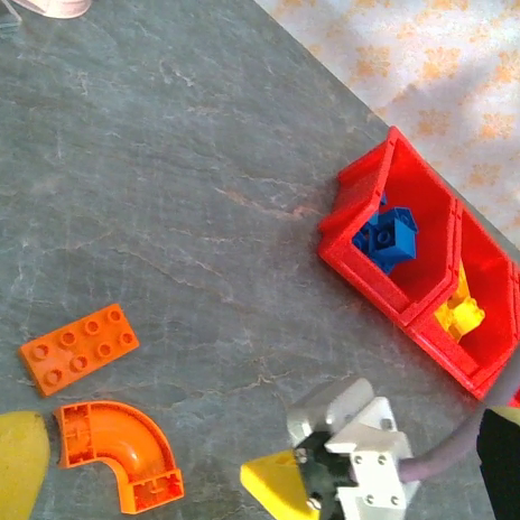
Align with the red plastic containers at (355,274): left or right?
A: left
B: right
B
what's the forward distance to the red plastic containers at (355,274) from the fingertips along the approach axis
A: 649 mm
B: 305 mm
B
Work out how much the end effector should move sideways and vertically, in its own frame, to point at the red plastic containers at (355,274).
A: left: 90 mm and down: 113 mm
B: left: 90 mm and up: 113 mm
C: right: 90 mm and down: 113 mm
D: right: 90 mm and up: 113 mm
C
